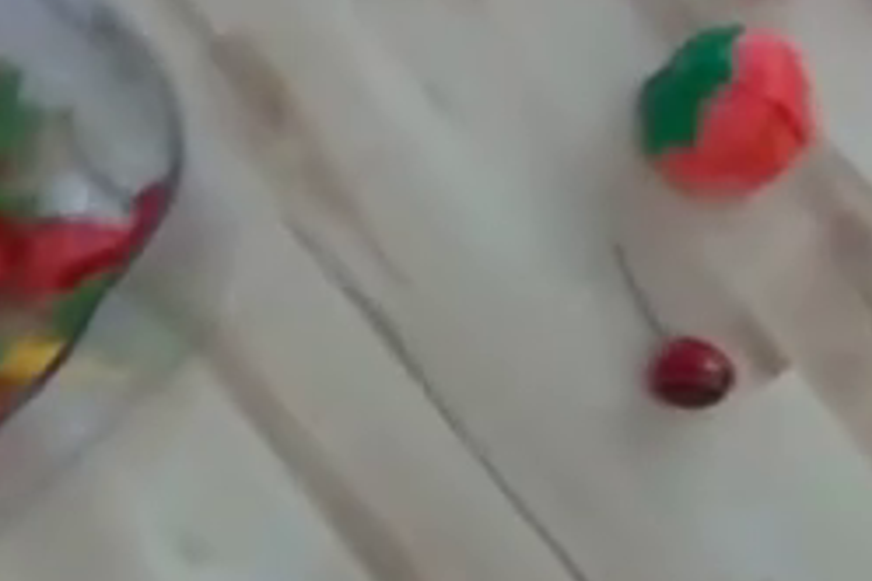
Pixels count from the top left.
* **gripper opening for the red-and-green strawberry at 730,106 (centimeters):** 4.6
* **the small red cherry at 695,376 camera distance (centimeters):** 31.3
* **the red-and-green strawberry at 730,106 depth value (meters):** 0.293
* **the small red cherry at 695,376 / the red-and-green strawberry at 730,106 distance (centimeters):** 7.1
